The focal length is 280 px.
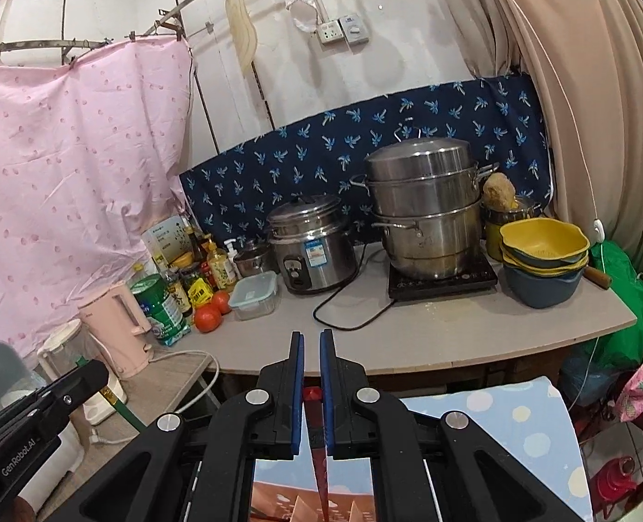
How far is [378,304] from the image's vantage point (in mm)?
729

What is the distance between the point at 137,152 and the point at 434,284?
1098 mm

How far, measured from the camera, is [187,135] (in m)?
1.129

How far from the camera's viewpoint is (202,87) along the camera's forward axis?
102.9 cm

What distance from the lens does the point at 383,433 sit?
0.060 meters

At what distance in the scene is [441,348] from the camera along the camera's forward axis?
1.694ft

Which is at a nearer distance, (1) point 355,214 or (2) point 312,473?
(2) point 312,473

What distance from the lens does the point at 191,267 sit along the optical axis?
989 millimetres

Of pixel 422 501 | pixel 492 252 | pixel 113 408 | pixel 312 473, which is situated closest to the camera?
pixel 422 501

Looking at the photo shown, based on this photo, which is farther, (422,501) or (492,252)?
(492,252)

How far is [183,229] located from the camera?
115.3cm

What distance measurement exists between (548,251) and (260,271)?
0.949 m

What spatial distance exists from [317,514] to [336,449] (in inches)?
12.88

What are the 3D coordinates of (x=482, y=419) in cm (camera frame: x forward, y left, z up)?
(36.3, -26.9, -25.9)

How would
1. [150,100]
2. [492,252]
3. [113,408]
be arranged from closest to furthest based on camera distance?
[113,408] < [492,252] < [150,100]

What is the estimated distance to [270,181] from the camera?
41.32 inches

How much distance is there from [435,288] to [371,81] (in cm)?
78.2

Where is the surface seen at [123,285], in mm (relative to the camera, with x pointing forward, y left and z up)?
(604, 508, -60)

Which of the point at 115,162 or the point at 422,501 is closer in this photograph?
the point at 422,501

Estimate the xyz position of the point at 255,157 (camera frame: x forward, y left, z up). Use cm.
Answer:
(101.5, 24.6, 39.3)

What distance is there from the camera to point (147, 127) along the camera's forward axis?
34.63 inches

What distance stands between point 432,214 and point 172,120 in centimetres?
107.7

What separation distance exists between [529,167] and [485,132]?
188mm
